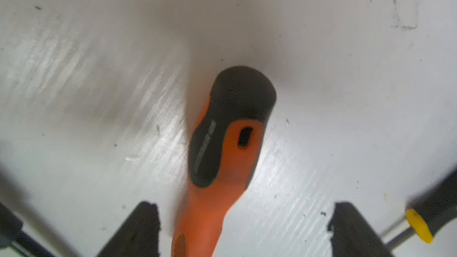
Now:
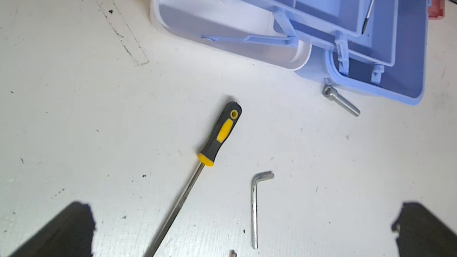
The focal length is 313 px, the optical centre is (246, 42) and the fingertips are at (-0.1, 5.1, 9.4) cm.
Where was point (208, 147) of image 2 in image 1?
[433, 208]
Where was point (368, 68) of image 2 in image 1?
out of view
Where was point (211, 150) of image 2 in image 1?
[438, 218]
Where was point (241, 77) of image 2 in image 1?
out of view
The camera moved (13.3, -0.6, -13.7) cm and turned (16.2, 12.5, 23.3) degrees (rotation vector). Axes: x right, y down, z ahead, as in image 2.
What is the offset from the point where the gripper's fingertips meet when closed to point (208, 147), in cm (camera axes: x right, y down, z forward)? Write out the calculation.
Same point in image 1: (433, 208)
Lens distortion: small
With the camera's turn undone = (433, 208) rotated by (-16.2, -12.5, -23.3) degrees = (440, 224)
Parallax in x = 440 − 208 = 232 px
Pixels from centre = 440 − 246 = 194 px
Depth = (focal length × move right − pixels from centre × move ahead) ÷ parallax = (313 × 13.3 − 194 × (-13.7)) ÷ 232 = (4162.9 − (-2657.8)) ÷ 232 = 6820.7 ÷ 232 = 29.4 cm
Right of the camera ≈ -3.6 cm
Down from the camera ≈ 9.3 cm
Offset = (right, down, depth) − fingertips = (-3.6, 9.3, 29.4) − (-0.1, 5.1, 9.4) = (-3.5, 4.2, 20.0) cm
Between the fingers? no
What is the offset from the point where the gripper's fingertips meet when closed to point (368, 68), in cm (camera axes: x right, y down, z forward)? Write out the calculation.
Same point in image 1: out of view, so can't triangulate
Estimated depth ≈ 32.1 cm
Right of the camera ≈ 12.5 cm
Down from the camera ≈ 2.5 cm
Offset = (right, down, depth) − fingertips = (12.5, 2.5, 32.1) − (-0.1, 5.1, 9.4) = (12.6, -2.6, 22.7) cm
Between the fingers? no
